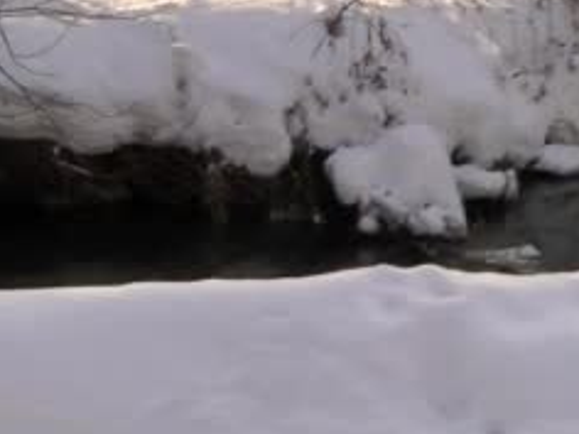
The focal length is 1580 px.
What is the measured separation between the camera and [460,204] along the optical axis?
10790 mm

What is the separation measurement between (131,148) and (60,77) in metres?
0.69

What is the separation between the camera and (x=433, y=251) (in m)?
10.4

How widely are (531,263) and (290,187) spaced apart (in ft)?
5.82

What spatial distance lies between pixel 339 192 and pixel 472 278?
5.89m

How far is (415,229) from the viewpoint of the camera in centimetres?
1060

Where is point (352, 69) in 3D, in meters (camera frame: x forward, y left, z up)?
(11.46, -0.45, 1.07)

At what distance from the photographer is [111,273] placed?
9984 millimetres

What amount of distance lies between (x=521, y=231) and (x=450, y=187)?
59 cm

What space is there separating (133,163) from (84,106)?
1.70 ft

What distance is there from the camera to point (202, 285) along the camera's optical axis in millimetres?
4843

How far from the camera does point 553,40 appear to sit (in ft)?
40.8

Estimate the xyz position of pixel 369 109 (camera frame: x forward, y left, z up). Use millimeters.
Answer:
(11327, -571, 775)

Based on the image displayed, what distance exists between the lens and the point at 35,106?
10.6 metres

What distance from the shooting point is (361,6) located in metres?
12.0

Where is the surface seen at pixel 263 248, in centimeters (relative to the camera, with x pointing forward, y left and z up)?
(1045, 17, -21)

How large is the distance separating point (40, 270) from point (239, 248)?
1.34 meters

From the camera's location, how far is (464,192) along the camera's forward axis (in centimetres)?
1127
